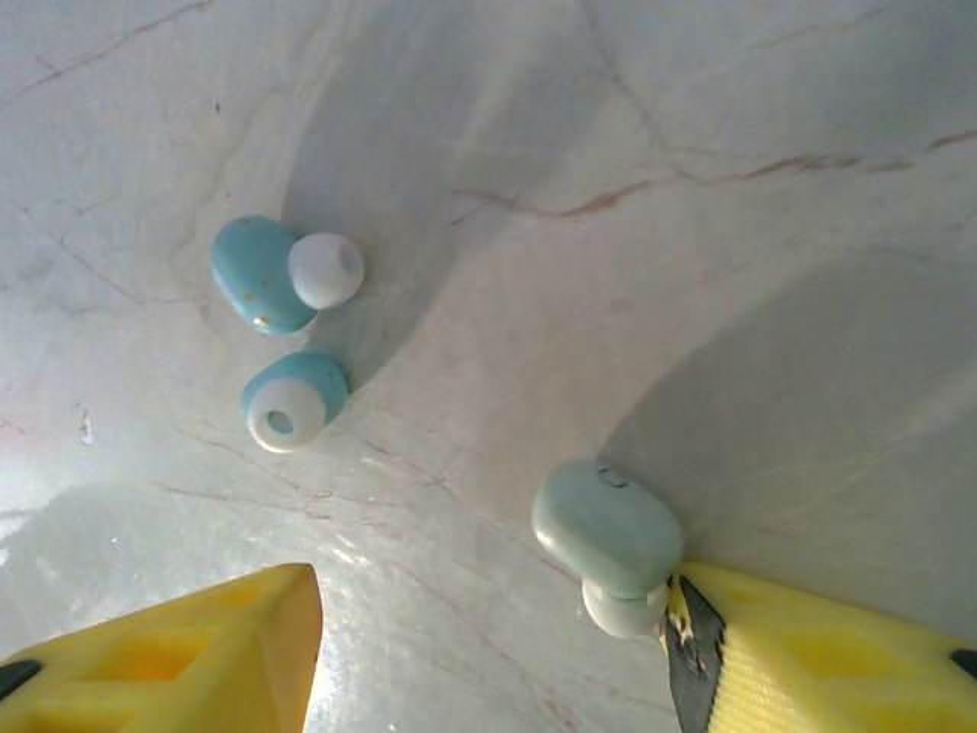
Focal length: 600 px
<question>The loose mint earbud length? Round it.</question>
<answer>1 inch</answer>
